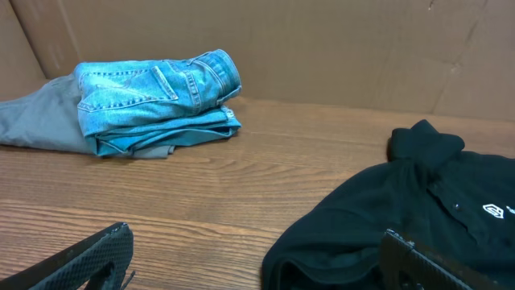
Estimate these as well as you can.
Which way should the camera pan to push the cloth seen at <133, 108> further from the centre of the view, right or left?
Right.

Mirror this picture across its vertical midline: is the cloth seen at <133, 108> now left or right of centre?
Right.

